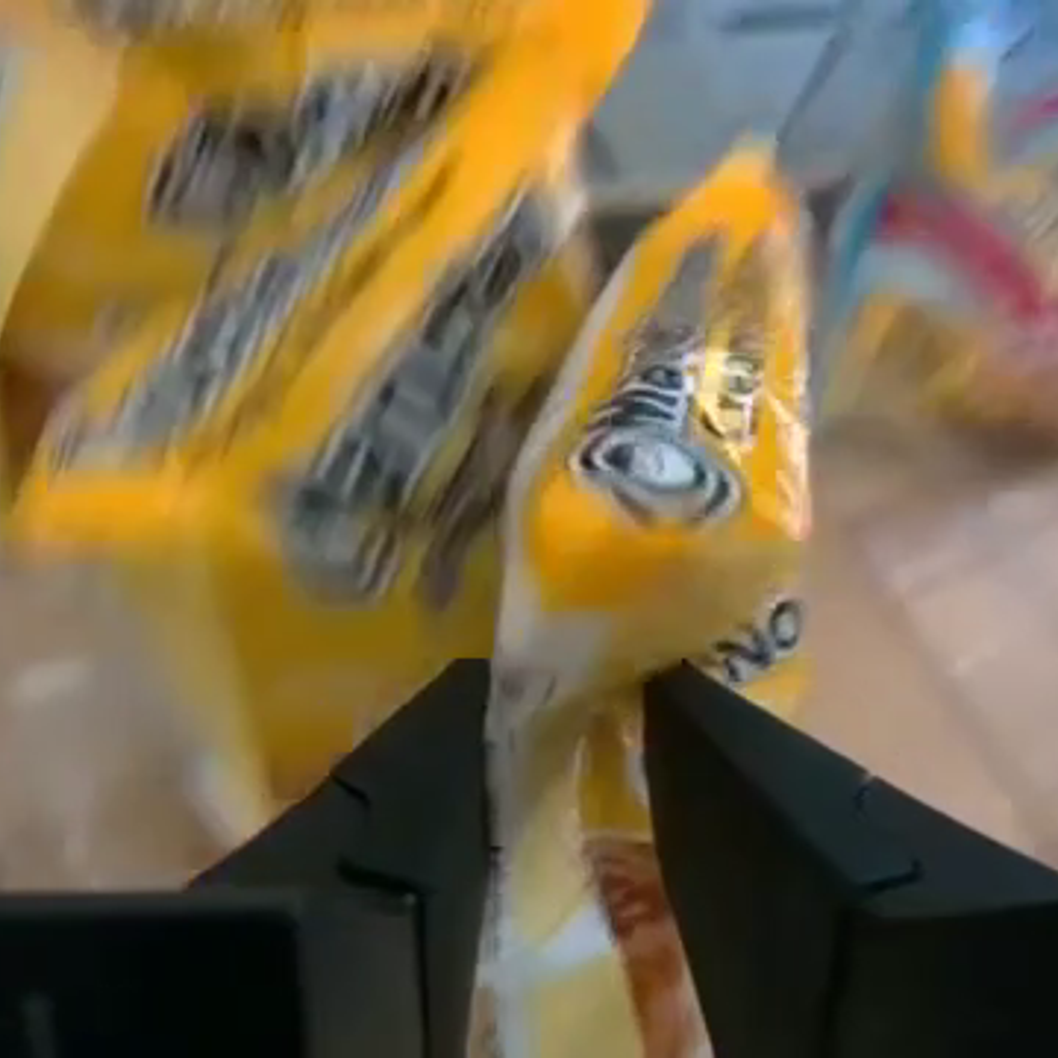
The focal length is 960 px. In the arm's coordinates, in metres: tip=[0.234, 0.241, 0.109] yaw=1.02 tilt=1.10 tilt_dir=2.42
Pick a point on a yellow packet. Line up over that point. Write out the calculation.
Yellow packet: at (662, 468)
Where the gripper would land: (566, 705)
Gap right in the picture ~ -0.002 m
Gap up in the picture ~ 0.009 m
Picture right, in the arm's axes = (cos(yaw), sin(yaw)) = (cos(1.02), sin(1.02)) = (0.523, 0.852)
Picture up, in the arm's axes = (-sin(yaw), cos(yaw)) = (-0.852, 0.523)
Move = gap right * picture right + gap up * picture up = -0.002 * (0.523, 0.852) + 0.009 * (-0.852, 0.523) = (-0.009, 0.003) m
New position = tip + move = (0.234, 0.241) + (-0.009, 0.003) = (0.225, 0.244) m
Length of the move = sqrt((-0.009)**2 + 0.003**2) = 0.009 m
Lined up before moving (within 0.02 m)? 0.009 < 0.02, so yes
